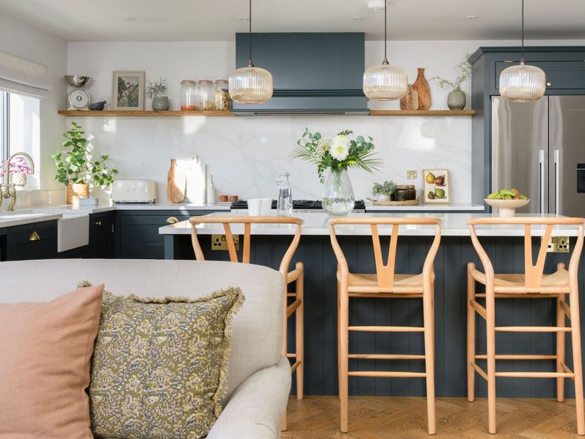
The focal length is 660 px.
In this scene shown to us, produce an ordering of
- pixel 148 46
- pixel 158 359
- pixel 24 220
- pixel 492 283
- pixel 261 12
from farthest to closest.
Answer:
pixel 148 46, pixel 261 12, pixel 24 220, pixel 492 283, pixel 158 359

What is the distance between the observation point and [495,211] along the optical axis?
499cm

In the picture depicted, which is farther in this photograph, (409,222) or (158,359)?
(409,222)

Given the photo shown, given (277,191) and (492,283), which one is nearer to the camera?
(492,283)

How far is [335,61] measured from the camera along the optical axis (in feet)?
18.1

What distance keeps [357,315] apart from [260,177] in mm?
2952

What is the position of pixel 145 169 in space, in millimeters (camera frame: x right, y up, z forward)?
(-1356, 461, 6189)

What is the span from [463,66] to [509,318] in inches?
125

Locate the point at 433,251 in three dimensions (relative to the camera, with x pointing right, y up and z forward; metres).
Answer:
(0.61, -0.14, 2.81)

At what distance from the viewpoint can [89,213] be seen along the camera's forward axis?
16.8 ft

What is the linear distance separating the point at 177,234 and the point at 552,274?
6.09ft

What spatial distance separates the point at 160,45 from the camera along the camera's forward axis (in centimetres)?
611

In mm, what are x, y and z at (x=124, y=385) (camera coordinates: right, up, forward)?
(-403, -399, 1622)

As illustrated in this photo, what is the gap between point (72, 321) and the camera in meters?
1.66

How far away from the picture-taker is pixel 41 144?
5.73 m

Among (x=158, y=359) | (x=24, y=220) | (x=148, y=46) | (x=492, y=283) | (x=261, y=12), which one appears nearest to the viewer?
(x=158, y=359)

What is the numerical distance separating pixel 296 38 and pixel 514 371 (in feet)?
11.0

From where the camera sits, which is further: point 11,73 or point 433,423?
point 11,73

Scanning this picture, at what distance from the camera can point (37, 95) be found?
5510 mm

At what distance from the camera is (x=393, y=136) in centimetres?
594

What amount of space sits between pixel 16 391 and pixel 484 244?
2363 mm

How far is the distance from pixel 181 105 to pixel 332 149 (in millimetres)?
2851

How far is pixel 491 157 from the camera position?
17.1 feet
